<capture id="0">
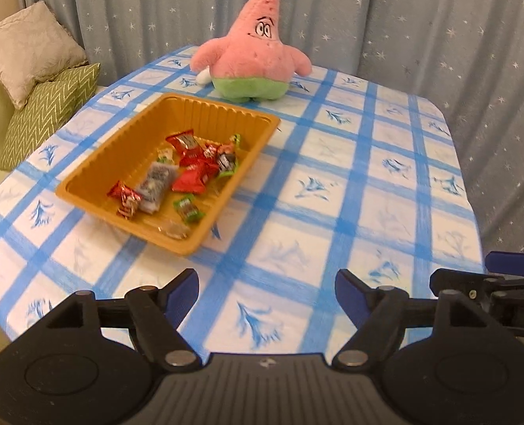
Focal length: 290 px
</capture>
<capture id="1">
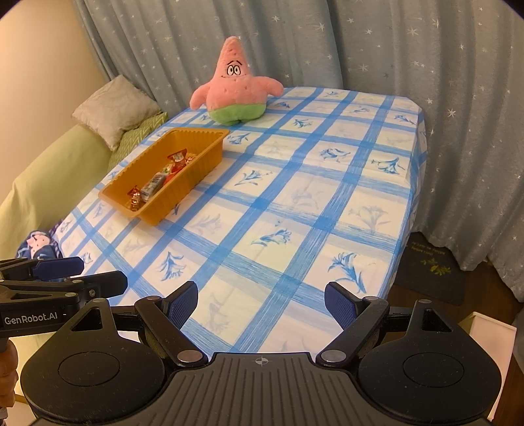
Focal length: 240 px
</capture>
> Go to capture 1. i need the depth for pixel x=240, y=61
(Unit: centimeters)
53.4
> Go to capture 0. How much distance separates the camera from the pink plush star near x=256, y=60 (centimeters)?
47.3
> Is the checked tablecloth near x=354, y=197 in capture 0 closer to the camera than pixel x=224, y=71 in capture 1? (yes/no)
yes
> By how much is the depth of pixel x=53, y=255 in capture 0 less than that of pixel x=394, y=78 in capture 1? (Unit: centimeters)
26.7
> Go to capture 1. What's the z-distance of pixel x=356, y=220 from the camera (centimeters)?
33.5
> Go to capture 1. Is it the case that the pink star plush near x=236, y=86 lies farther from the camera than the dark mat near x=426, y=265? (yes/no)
no
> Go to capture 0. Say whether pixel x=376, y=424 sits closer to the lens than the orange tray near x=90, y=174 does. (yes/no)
yes
